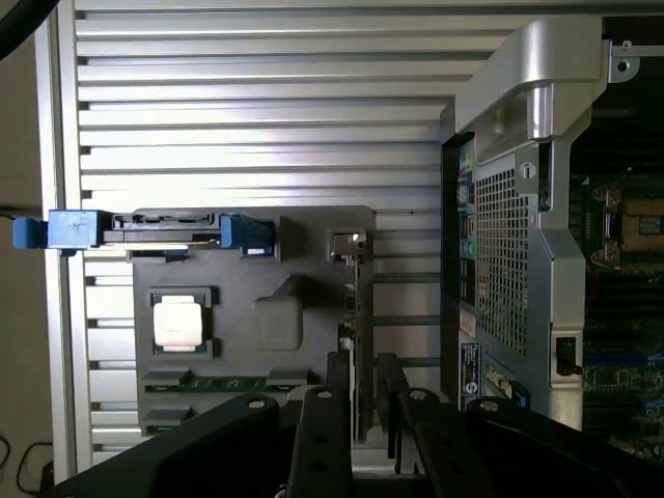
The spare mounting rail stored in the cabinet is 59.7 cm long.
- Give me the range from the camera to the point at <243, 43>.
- Approximately 0.364 m.
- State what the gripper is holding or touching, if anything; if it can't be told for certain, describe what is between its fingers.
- Unclear; a thin upright metal-edged part appears between the fingers
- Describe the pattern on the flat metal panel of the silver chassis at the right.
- grid of small holes
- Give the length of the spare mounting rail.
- 59.7 cm
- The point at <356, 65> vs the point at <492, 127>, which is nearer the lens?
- the point at <492, 127>
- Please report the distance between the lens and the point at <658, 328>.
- I'd say 0.353 m.
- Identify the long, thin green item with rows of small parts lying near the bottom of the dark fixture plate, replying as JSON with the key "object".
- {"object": "memory module"}
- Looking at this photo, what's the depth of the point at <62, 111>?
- Close to 0.371 m.
